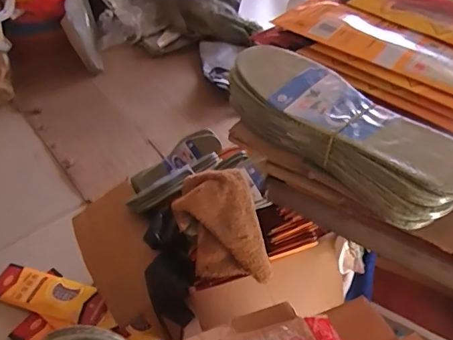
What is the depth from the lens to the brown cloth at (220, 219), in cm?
79.5
